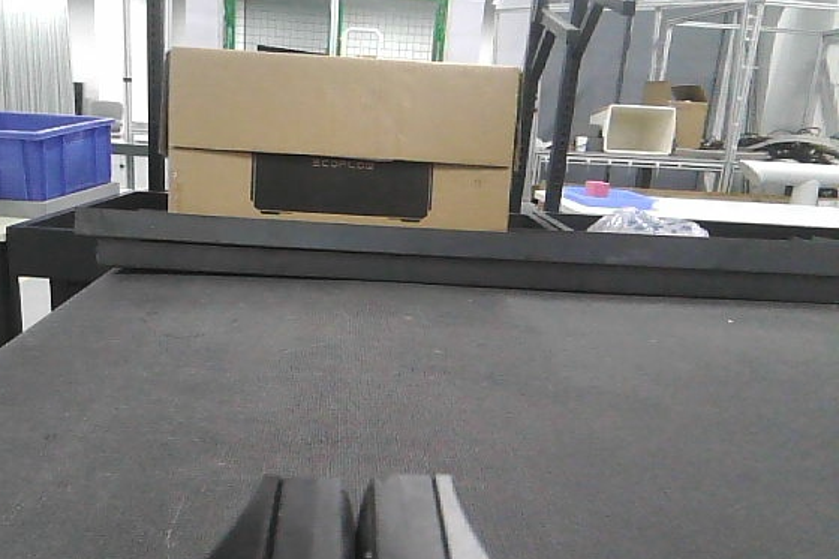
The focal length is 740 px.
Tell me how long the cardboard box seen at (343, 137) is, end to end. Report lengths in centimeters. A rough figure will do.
44
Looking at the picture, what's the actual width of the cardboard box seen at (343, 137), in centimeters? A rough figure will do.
21
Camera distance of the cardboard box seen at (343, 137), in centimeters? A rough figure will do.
94
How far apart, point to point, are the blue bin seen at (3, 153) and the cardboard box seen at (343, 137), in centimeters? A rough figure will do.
82
